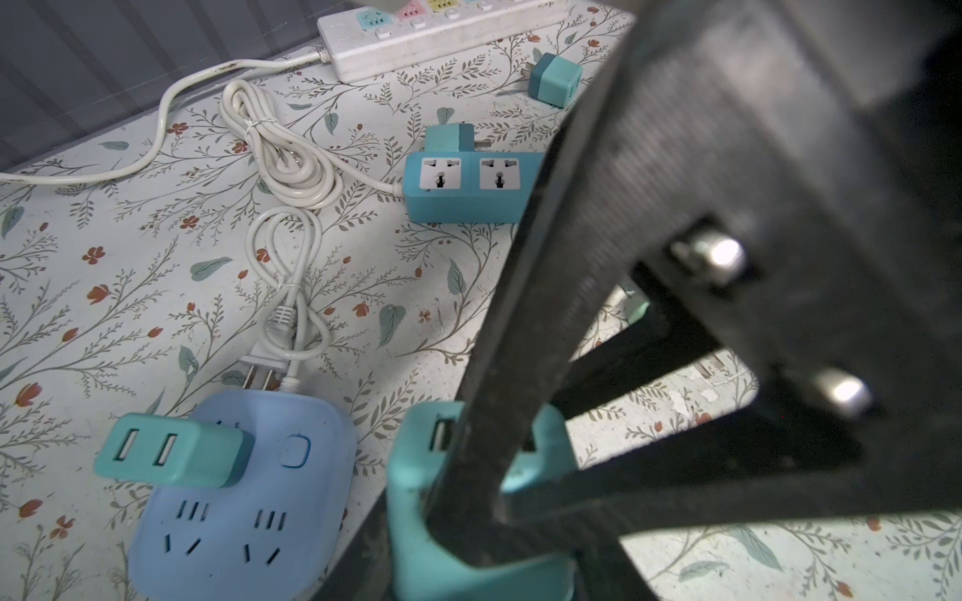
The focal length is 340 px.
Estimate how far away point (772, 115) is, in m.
0.035
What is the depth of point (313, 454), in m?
0.192
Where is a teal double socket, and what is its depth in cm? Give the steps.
Pixel: (469, 182)
Edge pixels: (471, 222), (473, 152)
Apparent size = √((473 - 471)² + (222 - 152)²) = 70 px
Actual size ≈ 5.7 cm
Distance = focal length · actual size / apparent size = 340 · 5.7 / 70 = 27.7 cm
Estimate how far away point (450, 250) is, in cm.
28.7
